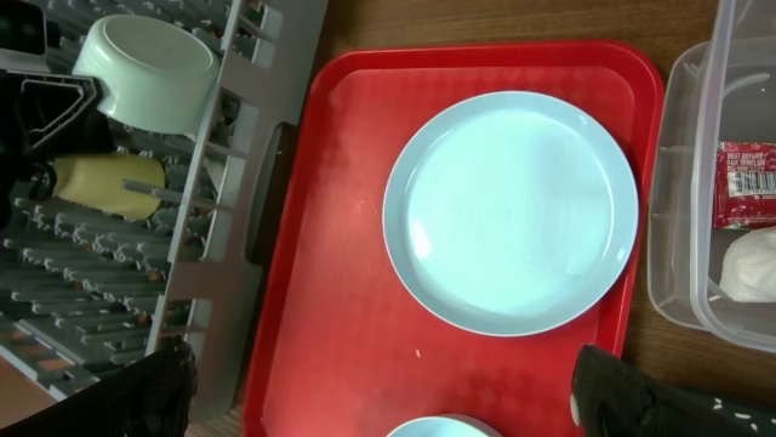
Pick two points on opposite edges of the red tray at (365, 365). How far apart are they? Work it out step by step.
True size ~ 29.8 cm
Edge pixels: (283, 215), (636, 272)
Size in pixels = sqrt((636 - 283)**2 + (272 - 215)**2) = 358 px
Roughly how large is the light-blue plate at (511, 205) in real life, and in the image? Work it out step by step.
True size ~ 18.5 cm
Edge pixels: (383, 214), (637, 214)
Size in pixels = 637 - 383 = 254 px
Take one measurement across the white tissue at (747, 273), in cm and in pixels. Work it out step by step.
True size ~ 3.8 cm
Edge pixels: (747, 233), (747, 301)
Size in pixels = 301 - 233 = 68 px
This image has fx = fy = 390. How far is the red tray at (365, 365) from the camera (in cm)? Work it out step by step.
Depth = focal length * true size / size in pixels = 390 * 29.8 / 358 = 32.5 cm
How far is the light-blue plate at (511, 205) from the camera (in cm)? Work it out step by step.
Depth = focal length * true size / size in pixels = 390 * 18.5 / 254 = 28.4 cm
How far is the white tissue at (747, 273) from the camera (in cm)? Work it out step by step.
Depth = focal length * true size / size in pixels = 390 * 3.8 / 68 = 21.8 cm
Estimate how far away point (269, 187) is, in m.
0.399
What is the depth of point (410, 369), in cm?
32.5
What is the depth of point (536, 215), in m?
0.297
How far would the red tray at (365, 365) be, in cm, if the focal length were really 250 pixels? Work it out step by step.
Depth = focal length * true size / size in pixels = 250 * 29.8 / 358 = 20.8 cm
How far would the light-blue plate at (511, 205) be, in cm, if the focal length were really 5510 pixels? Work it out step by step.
Depth = focal length * true size / size in pixels = 5510 * 18.5 / 254 = 401.3 cm
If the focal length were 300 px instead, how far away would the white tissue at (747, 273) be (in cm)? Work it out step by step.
Depth = focal length * true size / size in pixels = 300 * 3.8 / 68 = 16.8 cm
